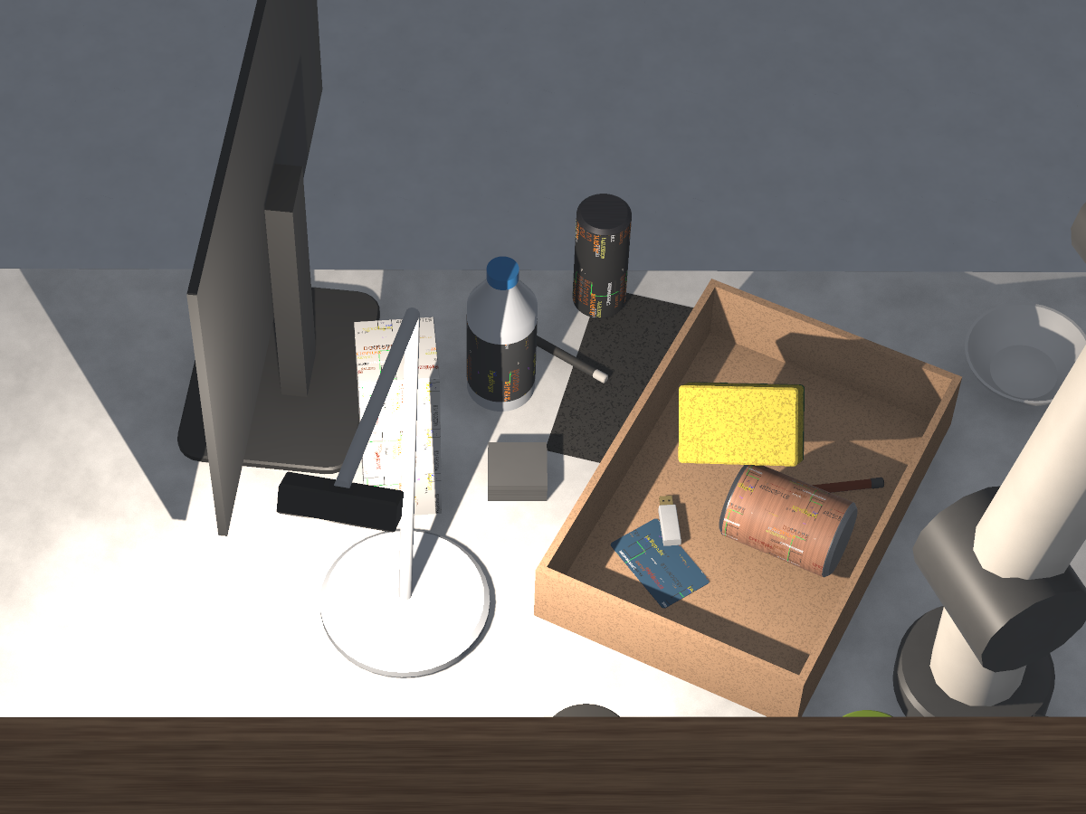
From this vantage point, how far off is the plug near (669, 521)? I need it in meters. ~2.51 m
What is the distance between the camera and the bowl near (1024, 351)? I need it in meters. ~2.66 m
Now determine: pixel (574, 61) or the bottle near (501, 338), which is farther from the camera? Pixel (574, 61)
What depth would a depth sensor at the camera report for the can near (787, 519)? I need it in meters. ~2.45 m
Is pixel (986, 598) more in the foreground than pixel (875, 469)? Yes
